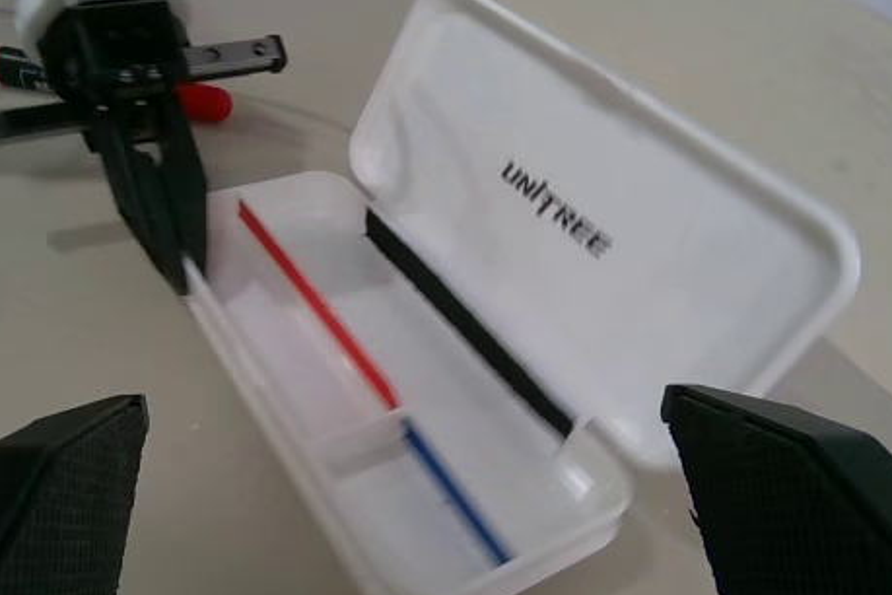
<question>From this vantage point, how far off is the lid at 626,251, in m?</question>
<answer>0.24 m</answer>
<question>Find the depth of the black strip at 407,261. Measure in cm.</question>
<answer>32 cm</answer>
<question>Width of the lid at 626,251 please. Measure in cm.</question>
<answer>10 cm</answer>
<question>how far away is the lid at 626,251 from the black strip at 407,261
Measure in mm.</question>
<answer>101 mm</answer>
